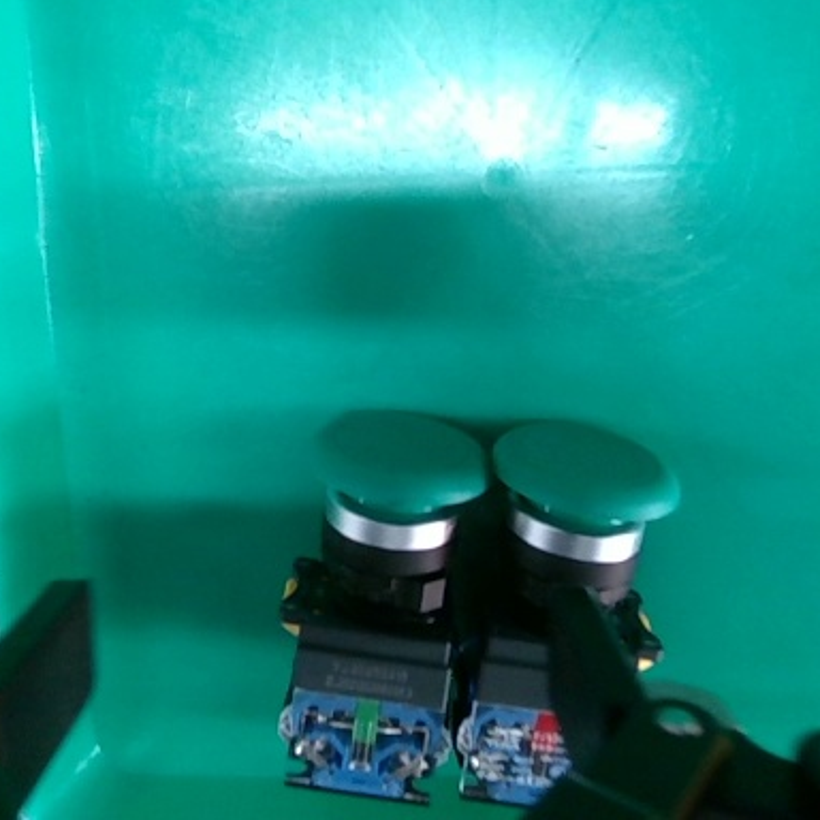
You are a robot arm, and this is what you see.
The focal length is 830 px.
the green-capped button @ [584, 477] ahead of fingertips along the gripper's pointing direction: 13 mm
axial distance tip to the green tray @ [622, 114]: 28 mm
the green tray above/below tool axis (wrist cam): 100 mm up
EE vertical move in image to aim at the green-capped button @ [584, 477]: up
